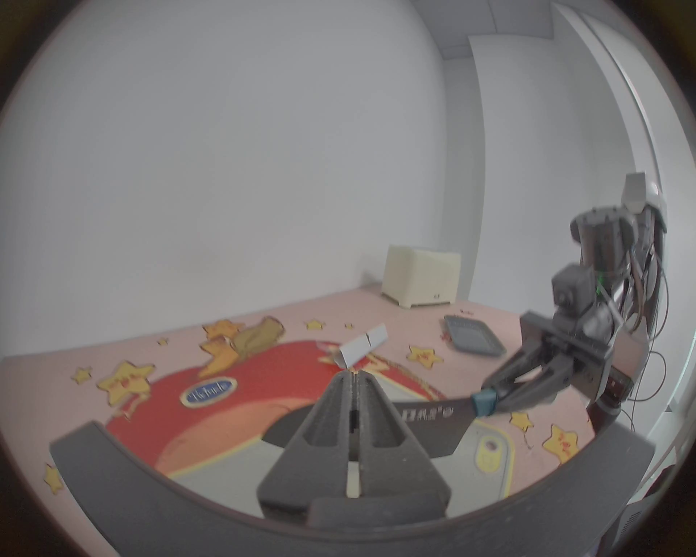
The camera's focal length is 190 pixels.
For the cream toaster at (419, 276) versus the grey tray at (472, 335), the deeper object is the cream toaster.
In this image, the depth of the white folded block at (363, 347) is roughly 270 mm.
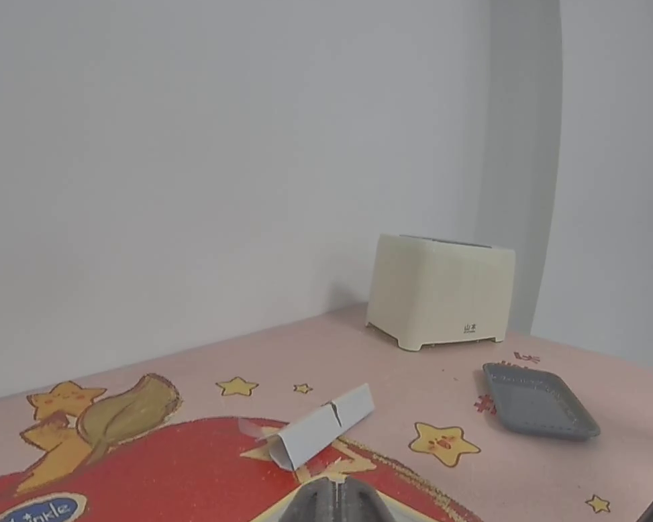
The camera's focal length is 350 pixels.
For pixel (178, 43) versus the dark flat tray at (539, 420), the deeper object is pixel (178, 43).
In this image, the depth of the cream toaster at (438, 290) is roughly 485 mm.
